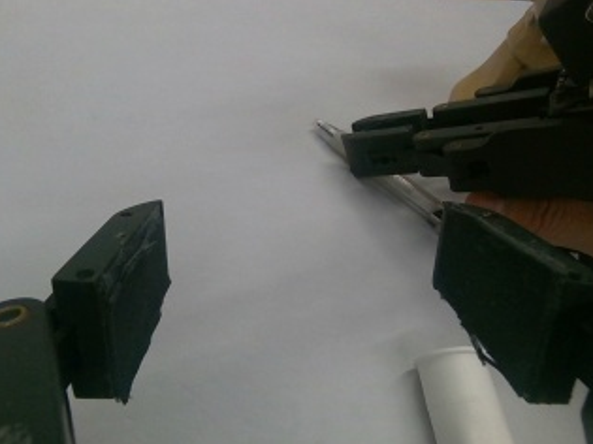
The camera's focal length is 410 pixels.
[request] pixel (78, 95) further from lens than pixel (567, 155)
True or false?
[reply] True.
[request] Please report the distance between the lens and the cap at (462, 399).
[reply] 14.3 centimetres or so.
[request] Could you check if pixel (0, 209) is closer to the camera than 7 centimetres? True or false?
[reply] False.
